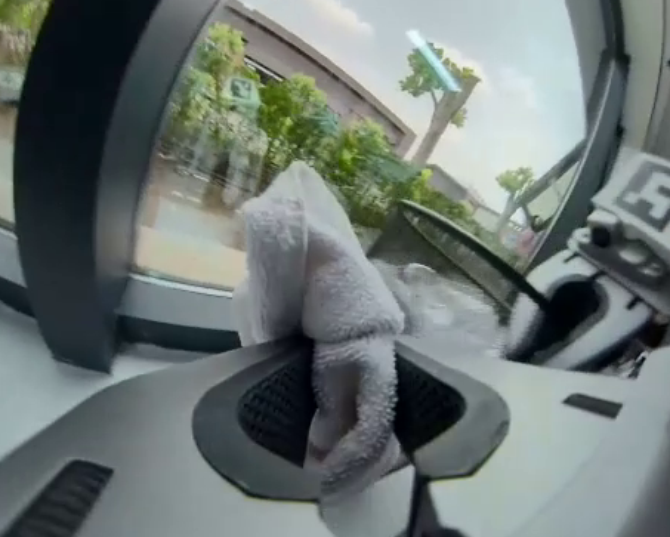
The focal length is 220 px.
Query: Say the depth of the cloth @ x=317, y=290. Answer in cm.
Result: 10.0 cm
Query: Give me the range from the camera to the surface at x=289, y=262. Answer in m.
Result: 0.096 m
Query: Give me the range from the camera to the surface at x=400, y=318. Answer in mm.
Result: 102 mm
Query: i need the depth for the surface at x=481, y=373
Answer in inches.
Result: 2.8 in
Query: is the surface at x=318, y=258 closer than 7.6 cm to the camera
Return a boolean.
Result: false
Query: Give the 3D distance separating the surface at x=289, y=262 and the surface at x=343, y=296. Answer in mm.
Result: 28 mm
